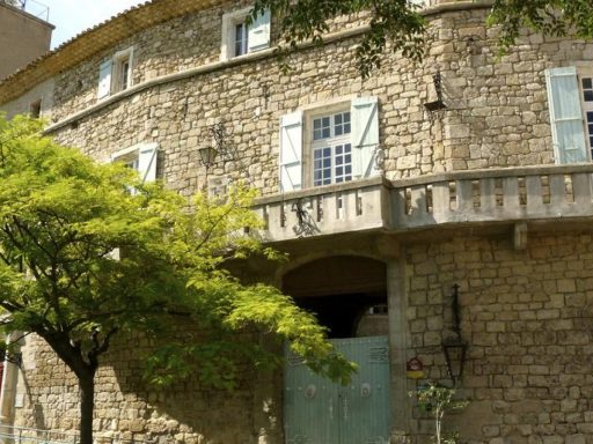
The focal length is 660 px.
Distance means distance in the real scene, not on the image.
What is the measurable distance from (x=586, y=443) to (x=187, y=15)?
37.3 feet

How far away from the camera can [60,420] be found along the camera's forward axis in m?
13.7

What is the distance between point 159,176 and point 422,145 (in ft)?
18.6

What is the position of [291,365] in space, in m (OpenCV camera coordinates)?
(-0.08, 2.38, 10.97)

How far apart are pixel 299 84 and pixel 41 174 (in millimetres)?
5291

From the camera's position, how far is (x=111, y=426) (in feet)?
41.5

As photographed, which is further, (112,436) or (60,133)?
(60,133)

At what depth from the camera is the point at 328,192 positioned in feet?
32.7

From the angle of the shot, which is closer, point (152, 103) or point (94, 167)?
point (94, 167)

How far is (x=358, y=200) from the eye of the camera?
975 centimetres

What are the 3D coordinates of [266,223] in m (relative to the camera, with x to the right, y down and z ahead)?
(-0.46, 0.03, 10.44)

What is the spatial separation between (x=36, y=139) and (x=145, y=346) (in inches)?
180

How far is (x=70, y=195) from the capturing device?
8.17 m

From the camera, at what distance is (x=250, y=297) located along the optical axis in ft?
28.4

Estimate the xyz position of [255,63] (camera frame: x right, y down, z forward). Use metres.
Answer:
(-0.80, -3.14, 13.18)

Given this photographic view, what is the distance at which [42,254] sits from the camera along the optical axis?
885 centimetres

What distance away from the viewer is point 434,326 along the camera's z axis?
9811 millimetres

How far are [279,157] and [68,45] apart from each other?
278 inches

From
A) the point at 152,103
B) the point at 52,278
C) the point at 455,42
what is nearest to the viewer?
the point at 52,278

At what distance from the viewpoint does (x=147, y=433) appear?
11989 mm

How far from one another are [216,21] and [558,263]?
8661 millimetres

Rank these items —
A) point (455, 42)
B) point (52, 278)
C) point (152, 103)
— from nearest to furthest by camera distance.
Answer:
1. point (52, 278)
2. point (455, 42)
3. point (152, 103)

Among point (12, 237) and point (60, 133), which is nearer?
point (12, 237)
